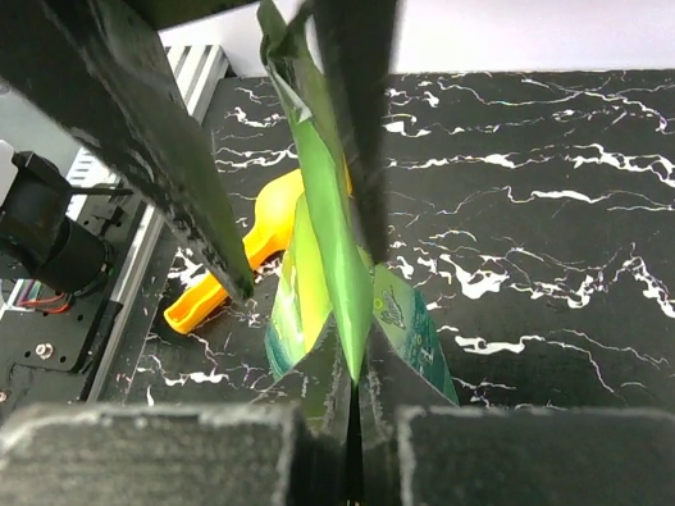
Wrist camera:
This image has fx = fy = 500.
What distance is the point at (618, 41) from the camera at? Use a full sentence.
From the viewpoint of this photo, the point at (618, 41) is 0.48 metres away.
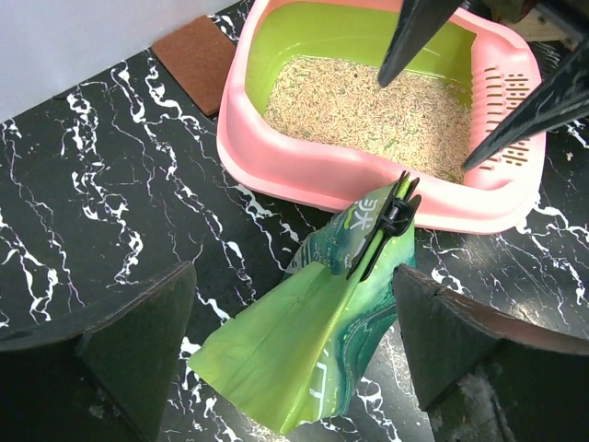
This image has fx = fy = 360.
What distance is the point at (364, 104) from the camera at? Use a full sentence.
From the viewpoint of this photo, the point at (364, 104) is 0.49 metres away.
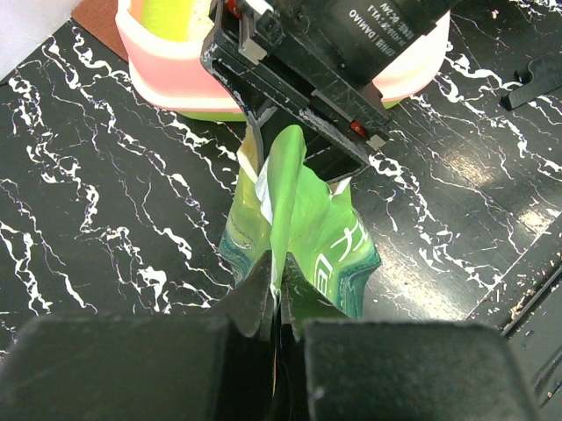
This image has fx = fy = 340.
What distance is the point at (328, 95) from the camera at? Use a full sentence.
From the viewpoint of this photo, the point at (328, 95) is 0.15 metres away.
